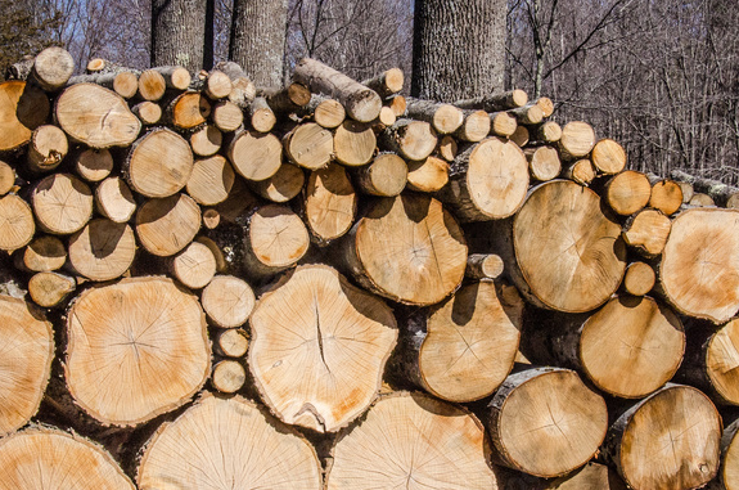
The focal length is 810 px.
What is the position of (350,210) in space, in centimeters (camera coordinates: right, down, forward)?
(-7, -12, 283)

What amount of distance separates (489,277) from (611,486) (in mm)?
960

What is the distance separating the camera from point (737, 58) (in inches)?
590

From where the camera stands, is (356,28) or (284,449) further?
(356,28)

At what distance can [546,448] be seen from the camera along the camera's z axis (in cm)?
288

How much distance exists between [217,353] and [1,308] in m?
0.68

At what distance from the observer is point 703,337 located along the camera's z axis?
3104 mm

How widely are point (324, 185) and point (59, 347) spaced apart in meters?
1.02

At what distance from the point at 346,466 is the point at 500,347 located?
698mm

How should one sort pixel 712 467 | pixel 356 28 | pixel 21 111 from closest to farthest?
pixel 21 111 → pixel 712 467 → pixel 356 28

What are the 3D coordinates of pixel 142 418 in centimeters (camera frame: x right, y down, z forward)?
(-73, 56, 259)

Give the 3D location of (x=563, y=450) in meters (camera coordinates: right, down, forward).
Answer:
(0.71, 0.75, 2.89)

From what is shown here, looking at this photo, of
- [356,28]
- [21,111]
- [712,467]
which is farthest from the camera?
[356,28]

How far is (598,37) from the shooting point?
15.9 meters

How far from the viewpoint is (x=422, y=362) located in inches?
112

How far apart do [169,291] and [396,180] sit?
840 millimetres

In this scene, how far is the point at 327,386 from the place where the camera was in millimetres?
2761

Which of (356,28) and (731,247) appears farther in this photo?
(356,28)

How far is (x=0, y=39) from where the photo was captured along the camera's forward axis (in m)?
15.6

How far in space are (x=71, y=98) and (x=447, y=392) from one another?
1577 mm

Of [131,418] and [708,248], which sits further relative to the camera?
[708,248]

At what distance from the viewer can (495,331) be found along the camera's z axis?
2918 millimetres

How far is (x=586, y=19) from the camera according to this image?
1582cm
